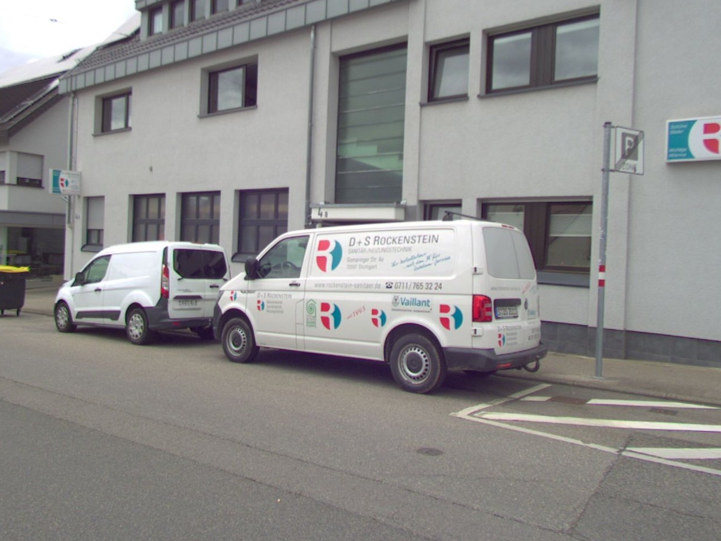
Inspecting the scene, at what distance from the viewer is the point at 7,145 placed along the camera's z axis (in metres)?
22.7

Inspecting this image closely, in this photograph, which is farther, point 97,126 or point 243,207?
point 97,126

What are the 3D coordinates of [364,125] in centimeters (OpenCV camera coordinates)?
(9, -310, 1245)

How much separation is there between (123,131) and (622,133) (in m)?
17.3

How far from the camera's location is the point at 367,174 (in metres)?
12.2

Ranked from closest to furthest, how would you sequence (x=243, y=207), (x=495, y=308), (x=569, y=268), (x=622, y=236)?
(x=495, y=308), (x=622, y=236), (x=569, y=268), (x=243, y=207)

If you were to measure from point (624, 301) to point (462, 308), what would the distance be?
424 centimetres

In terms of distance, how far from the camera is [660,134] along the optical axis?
8818 millimetres

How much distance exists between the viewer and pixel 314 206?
40.5 feet

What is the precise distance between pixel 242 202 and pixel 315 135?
2954 millimetres

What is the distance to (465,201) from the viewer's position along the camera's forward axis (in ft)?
34.9

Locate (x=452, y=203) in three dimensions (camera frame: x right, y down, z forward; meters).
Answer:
(1.75, -1.25, 11.07)

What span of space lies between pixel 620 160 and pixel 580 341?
318 cm

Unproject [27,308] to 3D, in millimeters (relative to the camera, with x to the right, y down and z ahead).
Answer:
(-10897, 1214, 17885)

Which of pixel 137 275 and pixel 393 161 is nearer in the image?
pixel 137 275

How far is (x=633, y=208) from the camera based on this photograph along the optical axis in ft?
29.9

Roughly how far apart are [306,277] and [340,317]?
0.78m

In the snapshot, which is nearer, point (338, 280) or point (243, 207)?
point (338, 280)

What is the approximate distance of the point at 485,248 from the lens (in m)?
6.31

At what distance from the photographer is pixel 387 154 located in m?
12.1

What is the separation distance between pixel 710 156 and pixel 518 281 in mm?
3924

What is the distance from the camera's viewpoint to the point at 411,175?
11261 mm

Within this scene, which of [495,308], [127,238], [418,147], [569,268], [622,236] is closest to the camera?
[495,308]
